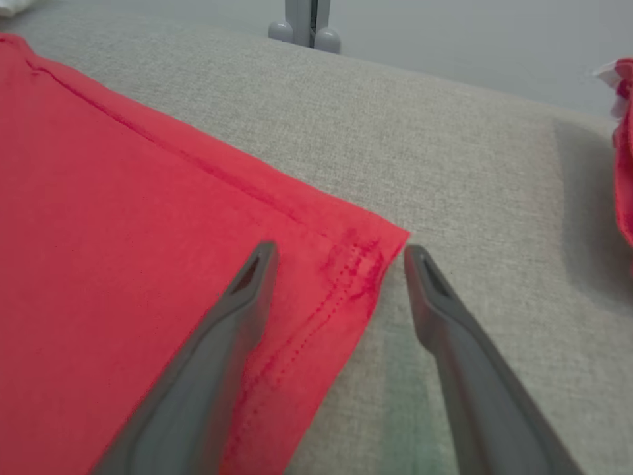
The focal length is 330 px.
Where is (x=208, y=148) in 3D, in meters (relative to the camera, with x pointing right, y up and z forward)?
(-0.045, 0.038, 0.139)

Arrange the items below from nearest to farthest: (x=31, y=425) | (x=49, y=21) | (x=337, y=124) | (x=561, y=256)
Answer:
(x=31, y=425), (x=561, y=256), (x=337, y=124), (x=49, y=21)

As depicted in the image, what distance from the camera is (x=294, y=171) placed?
0.139 metres

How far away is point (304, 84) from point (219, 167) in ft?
0.278

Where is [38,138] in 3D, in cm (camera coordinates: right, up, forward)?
(-11.3, 4.0, 13.5)

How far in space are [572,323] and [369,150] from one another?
11.1cm

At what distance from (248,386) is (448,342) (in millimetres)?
56

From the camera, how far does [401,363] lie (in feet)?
0.327

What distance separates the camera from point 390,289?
11.5 cm

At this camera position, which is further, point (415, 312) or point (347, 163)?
point (347, 163)

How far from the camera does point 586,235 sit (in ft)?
0.442

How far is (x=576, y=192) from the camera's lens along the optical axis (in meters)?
0.151

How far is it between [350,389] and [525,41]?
501mm

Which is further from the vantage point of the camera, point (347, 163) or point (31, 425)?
point (347, 163)

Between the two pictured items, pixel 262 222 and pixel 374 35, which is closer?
pixel 262 222

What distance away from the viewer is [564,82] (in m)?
0.414

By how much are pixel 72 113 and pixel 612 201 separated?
0.851 feet

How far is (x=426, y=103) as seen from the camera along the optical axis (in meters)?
0.186

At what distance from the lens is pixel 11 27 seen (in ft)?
0.630

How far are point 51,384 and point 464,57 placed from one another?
1.733 ft

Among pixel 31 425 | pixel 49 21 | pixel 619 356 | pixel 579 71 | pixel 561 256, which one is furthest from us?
pixel 579 71

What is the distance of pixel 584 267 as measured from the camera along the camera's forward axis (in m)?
0.125

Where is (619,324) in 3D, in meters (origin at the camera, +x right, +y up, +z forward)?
(0.117, -0.034, 0.112)
